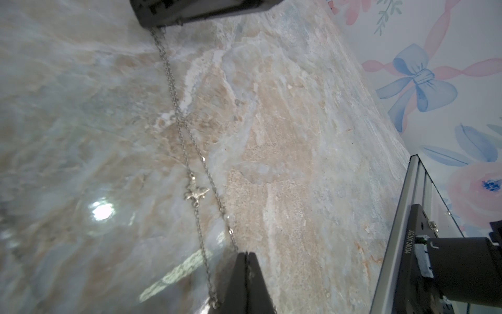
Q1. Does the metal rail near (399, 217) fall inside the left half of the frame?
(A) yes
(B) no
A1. (B)

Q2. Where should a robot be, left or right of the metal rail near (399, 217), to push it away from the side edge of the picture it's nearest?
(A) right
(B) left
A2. (A)

